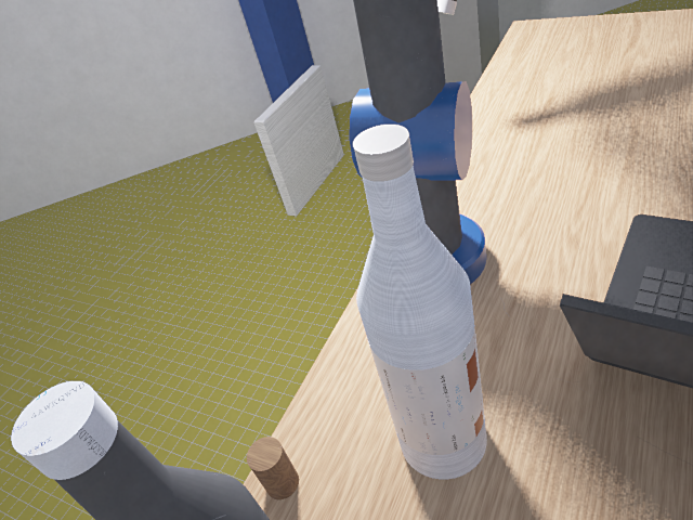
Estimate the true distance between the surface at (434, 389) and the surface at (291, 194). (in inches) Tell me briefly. approx 82 inches
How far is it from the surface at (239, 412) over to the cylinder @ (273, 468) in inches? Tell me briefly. About 53 inches, straight-line.
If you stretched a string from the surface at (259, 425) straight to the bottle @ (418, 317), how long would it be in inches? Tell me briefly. 57 inches or so.
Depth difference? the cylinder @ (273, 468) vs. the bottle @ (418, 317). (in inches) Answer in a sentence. It's 4 inches deeper.
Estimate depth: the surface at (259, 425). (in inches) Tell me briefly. Depth: 66 inches.
